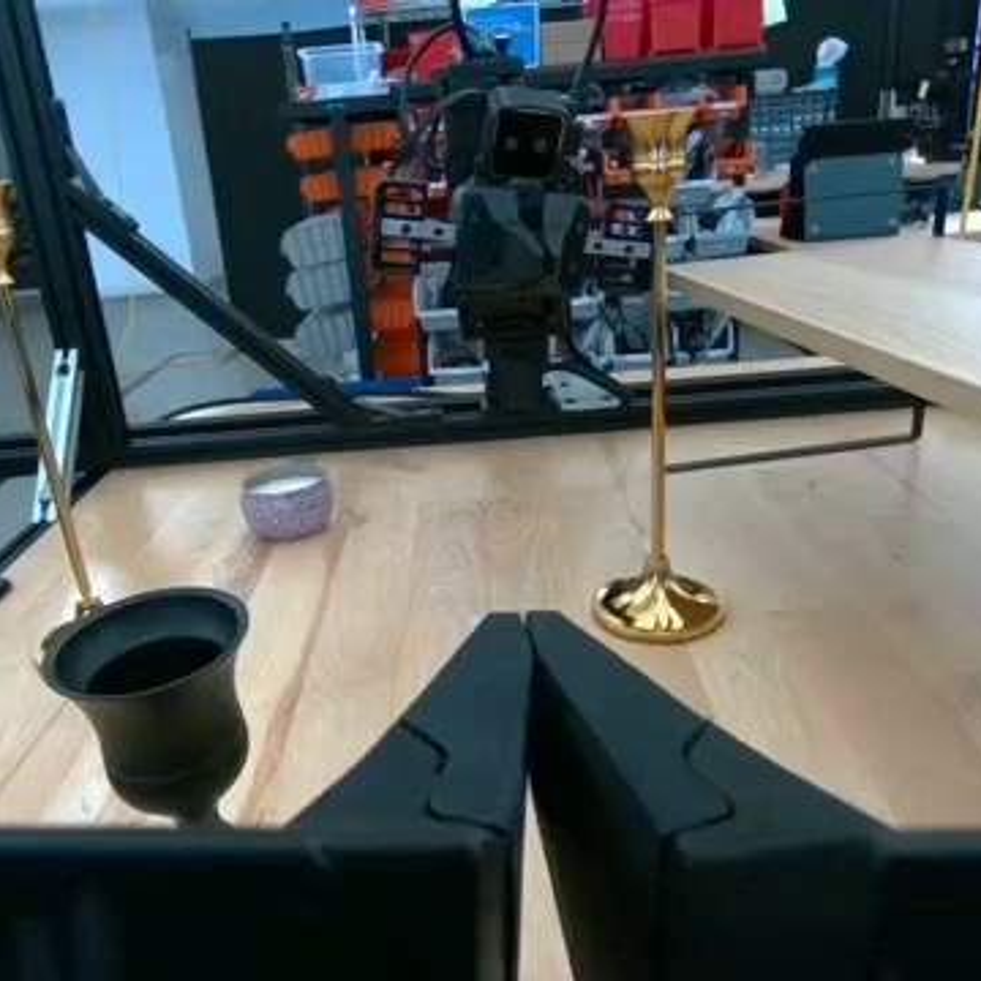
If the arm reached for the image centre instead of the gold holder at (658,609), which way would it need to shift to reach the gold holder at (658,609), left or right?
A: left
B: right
B
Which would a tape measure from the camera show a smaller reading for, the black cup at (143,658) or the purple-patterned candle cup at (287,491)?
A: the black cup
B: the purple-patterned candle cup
A
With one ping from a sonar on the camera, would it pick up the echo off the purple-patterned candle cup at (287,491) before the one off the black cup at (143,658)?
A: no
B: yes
A
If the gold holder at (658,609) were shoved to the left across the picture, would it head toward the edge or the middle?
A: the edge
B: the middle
B
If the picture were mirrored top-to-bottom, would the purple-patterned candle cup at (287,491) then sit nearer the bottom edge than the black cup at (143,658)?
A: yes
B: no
A
